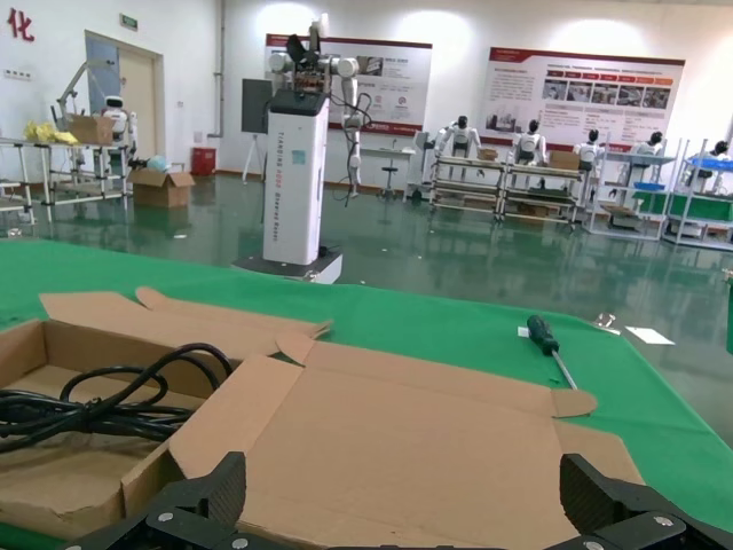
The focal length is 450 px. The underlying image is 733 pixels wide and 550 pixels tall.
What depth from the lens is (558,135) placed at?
6.18m

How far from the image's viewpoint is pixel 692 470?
421mm

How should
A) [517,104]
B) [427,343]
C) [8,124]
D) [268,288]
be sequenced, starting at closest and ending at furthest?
[427,343] < [268,288] < [8,124] < [517,104]

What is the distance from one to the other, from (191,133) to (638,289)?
599.0 cm

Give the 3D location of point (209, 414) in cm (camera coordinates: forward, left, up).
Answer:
(32.8, 11.7, -10.0)

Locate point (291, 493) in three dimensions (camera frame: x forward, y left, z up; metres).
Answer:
(0.287, 0.050, -0.138)

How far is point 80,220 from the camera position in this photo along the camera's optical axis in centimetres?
420.4

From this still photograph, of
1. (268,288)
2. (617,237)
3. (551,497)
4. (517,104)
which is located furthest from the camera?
(517,104)

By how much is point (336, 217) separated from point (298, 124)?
2.82 m

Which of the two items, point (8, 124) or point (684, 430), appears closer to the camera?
point (684, 430)

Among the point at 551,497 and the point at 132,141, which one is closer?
the point at 551,497

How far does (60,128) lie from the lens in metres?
4.70

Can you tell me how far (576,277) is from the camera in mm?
3948

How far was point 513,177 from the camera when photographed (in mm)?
6117

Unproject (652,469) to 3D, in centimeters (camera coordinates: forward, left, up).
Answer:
(41.7, -26.6, -18.0)

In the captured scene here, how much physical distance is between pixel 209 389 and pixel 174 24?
698.3cm

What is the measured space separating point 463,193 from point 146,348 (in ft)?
20.03

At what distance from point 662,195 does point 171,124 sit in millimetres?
6509

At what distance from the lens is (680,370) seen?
97.21 inches

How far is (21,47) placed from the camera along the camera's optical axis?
453.7 centimetres

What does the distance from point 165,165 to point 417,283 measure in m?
3.57

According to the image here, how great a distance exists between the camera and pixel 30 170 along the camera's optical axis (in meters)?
4.32
